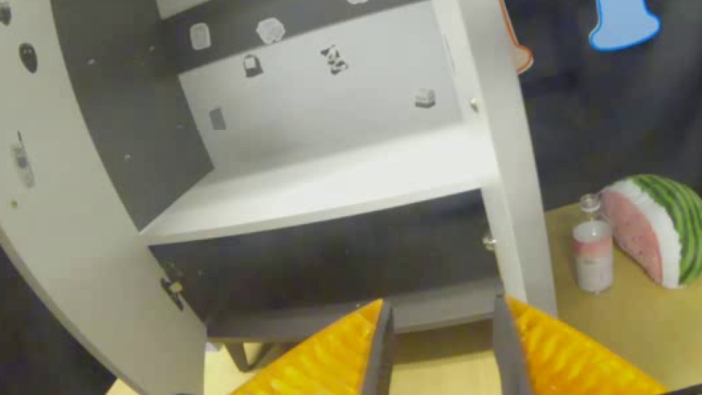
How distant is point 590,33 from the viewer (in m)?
0.62

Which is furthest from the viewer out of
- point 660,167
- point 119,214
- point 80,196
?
point 660,167

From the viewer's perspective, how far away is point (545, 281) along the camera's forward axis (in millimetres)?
188

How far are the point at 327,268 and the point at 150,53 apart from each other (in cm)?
54.2

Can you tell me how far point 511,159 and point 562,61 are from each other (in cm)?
65.6

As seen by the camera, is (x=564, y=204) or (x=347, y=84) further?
(x=564, y=204)

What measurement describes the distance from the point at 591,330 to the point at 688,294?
173 millimetres

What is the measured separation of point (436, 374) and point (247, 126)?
23.09 inches

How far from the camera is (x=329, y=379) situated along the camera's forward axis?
0.347 feet

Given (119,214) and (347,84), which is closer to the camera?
(119,214)

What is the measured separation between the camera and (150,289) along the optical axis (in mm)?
561

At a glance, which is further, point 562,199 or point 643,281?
point 562,199

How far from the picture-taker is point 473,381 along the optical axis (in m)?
0.58

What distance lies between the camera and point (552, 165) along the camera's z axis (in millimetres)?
792

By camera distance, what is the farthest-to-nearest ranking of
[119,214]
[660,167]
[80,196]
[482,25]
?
[660,167] → [119,214] → [80,196] → [482,25]

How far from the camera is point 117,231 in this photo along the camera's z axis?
53.0 centimetres

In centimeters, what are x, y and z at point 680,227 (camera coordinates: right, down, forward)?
(49.4, 7.6, 50.7)

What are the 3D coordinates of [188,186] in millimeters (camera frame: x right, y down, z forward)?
(-298, -13, 737)

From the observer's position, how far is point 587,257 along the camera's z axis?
0.61 m

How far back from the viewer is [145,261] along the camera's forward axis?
22.44 inches

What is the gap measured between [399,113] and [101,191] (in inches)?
19.66

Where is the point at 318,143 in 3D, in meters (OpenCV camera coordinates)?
(-0.060, -0.108, 0.759)

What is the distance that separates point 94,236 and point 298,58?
0.46 meters
